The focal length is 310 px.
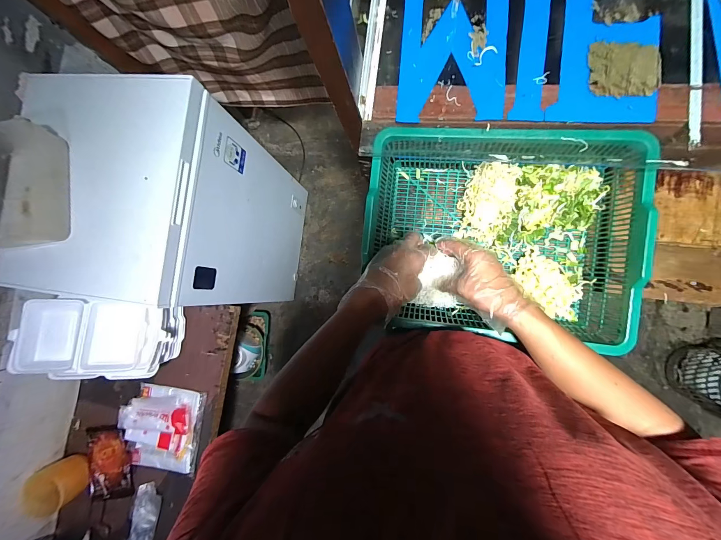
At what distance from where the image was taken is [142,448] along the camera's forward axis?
3.211 feet

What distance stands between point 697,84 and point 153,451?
4.782 ft

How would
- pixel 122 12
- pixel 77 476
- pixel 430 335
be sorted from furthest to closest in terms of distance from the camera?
pixel 77 476
pixel 122 12
pixel 430 335

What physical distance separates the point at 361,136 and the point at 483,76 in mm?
187

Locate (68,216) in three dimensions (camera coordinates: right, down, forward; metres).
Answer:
(-0.689, -0.127, 0.731)

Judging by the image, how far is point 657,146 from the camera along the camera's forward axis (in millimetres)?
403

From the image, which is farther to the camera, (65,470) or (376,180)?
(65,470)

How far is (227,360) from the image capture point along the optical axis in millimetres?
1011

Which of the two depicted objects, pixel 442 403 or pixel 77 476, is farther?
pixel 77 476

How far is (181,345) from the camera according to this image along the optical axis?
0.993 meters

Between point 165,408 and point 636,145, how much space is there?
1266 mm

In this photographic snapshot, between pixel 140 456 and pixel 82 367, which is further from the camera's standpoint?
pixel 140 456

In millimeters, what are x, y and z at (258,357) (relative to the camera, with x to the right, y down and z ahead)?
(-447, 381, 1361)

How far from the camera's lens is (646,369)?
1242mm

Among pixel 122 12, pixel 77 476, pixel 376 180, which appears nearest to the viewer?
pixel 376 180

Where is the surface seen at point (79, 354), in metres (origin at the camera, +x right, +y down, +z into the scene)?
(-0.706, 0.211, 0.781)

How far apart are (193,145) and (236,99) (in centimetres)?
44.0

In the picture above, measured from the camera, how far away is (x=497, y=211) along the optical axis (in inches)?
20.68

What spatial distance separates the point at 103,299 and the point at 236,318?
351 mm

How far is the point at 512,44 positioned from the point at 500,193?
0.680 ft

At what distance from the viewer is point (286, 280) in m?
1.393

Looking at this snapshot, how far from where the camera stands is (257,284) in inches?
45.36

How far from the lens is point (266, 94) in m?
1.048
